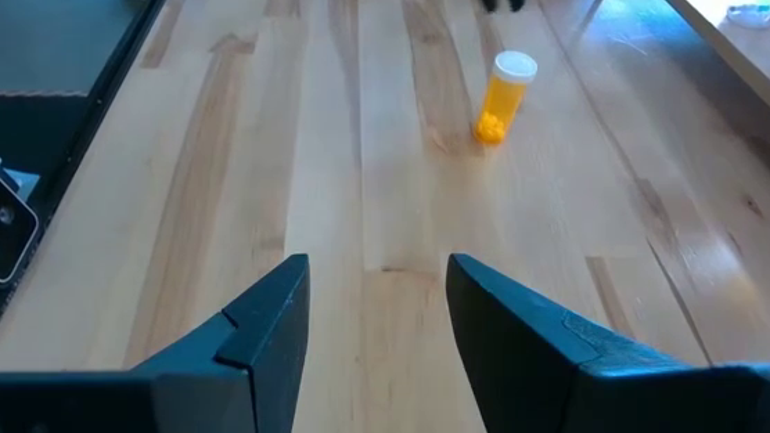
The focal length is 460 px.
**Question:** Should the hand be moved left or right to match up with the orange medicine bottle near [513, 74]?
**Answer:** right

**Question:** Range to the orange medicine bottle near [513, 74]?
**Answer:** 27.5 centimeters

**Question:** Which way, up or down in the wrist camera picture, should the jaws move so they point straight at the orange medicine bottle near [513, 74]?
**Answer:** up

